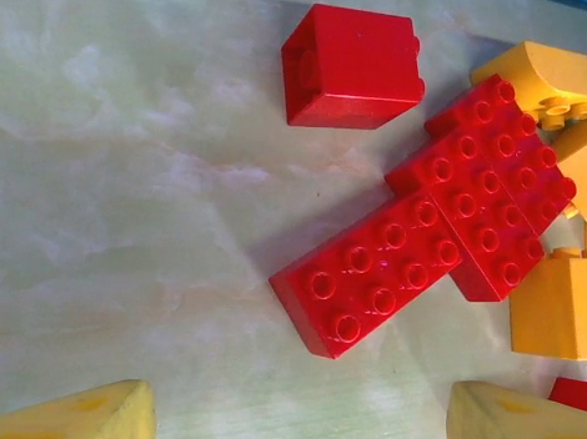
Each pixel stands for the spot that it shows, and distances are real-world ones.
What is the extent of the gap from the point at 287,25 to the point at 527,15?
0.435ft

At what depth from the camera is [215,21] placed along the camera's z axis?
18.0 centimetres

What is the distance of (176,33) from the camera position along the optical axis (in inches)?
6.84

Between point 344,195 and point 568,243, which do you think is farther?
point 568,243

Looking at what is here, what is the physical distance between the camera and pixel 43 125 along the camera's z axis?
0.153 metres

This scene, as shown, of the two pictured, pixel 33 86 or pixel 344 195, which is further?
pixel 344 195

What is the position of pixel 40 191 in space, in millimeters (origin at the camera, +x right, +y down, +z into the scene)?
(-78, -9, 150)

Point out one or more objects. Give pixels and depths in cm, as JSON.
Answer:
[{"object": "square red block", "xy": [351, 64], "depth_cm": 16.1}]

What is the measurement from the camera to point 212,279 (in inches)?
6.52

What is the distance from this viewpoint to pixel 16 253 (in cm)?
14.5

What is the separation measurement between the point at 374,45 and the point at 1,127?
12.1 cm

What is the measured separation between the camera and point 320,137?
18.9cm

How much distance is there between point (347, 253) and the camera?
160mm

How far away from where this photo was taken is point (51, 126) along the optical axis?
0.154 meters

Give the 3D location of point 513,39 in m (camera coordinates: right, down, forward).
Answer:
(0.107, -0.088, 0.237)

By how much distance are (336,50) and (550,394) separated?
17.2 cm

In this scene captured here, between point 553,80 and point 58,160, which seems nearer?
point 58,160

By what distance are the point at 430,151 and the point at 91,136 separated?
11.9 centimetres
